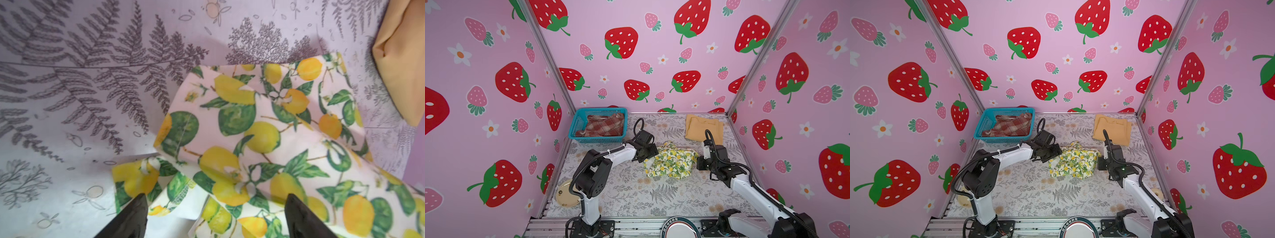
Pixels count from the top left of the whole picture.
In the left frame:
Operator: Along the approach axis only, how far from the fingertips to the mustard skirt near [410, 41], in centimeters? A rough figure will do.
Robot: Estimated 17 centimeters.
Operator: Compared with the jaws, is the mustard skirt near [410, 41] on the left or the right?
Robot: Right, no doubt.
